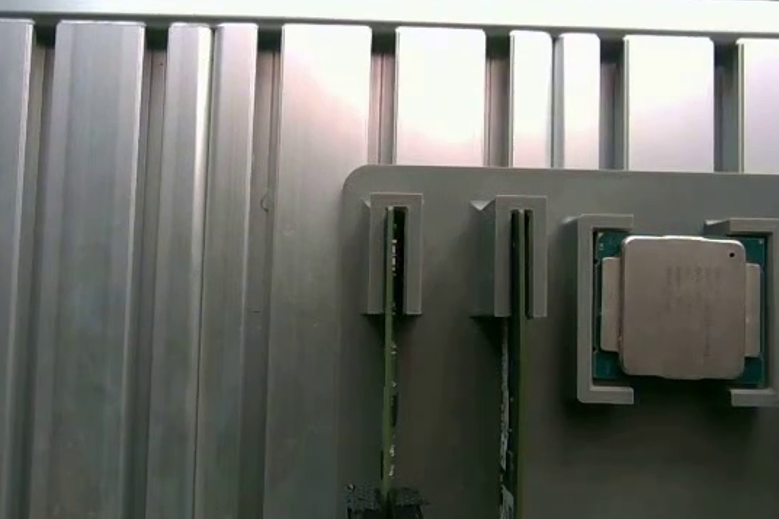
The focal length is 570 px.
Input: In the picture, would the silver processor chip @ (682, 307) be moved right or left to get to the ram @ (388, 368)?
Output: Left
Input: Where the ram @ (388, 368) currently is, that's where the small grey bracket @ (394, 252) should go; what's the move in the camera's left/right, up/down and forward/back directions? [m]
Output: Left: 0.001 m; down: 0.035 m; forward: 0.005 m
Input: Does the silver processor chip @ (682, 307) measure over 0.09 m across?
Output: Nope
